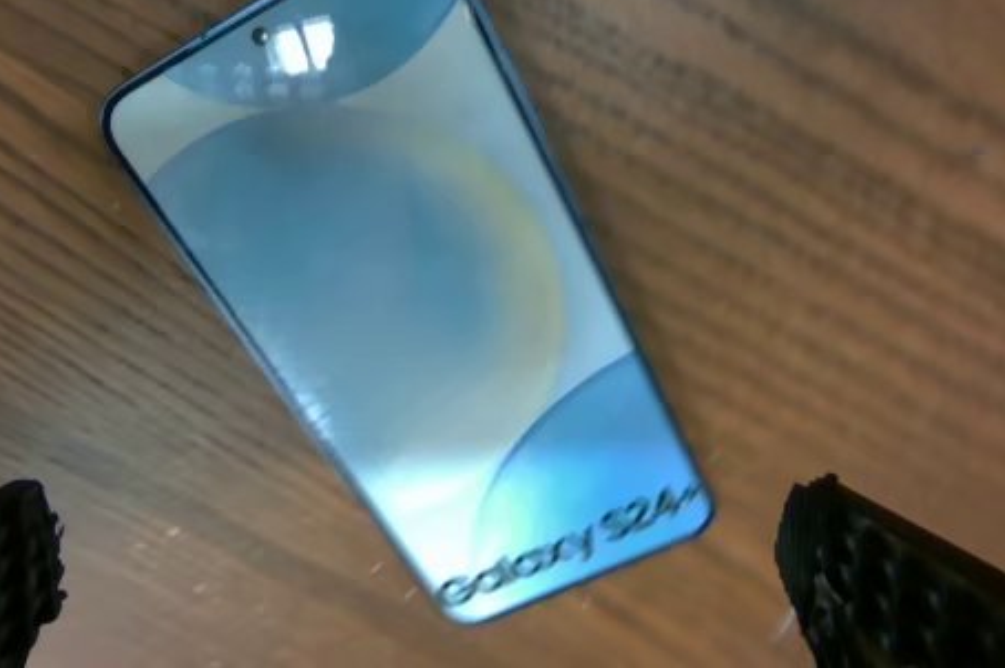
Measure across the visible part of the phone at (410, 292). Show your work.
Physical size ~ 7.4 cm
Endpoints: (261, 365), (574, 214)
Size in pixels = sqrt((574 - 261)**2 + (365 - 214)**2) = 348 px
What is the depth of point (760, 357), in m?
0.169
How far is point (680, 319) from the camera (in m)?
0.165
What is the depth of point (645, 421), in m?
0.163
